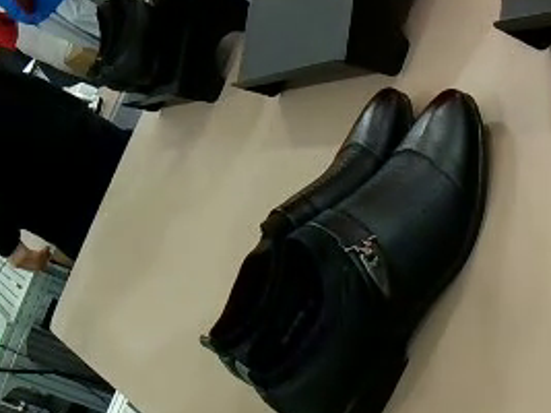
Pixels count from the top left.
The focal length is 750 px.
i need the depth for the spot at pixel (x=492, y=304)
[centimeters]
48.3

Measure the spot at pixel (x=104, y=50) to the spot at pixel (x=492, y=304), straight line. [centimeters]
72.5

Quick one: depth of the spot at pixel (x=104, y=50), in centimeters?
102.6

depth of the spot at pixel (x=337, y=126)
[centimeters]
73.9

